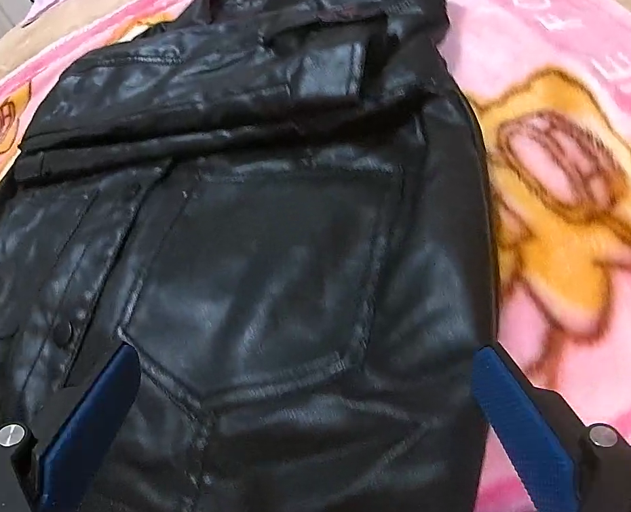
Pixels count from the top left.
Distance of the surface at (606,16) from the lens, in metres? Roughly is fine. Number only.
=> 0.27
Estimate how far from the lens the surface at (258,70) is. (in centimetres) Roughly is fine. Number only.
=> 27
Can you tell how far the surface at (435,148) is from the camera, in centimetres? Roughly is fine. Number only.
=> 20
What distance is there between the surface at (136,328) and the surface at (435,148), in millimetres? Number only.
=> 180
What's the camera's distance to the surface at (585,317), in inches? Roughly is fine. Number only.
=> 6
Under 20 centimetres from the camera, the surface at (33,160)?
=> no
